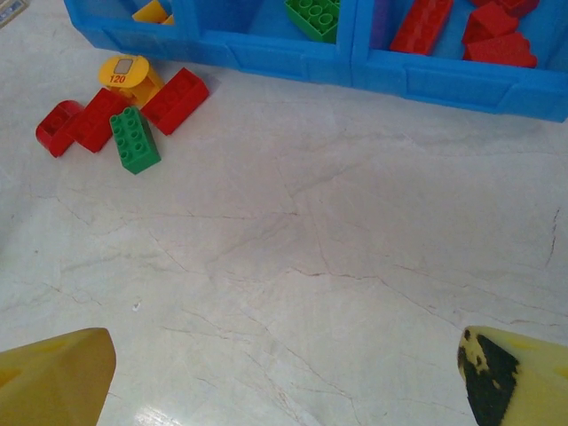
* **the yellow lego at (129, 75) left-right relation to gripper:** left
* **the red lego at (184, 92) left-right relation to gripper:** left
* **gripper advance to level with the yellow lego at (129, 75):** 12 in
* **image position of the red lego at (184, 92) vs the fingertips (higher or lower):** higher
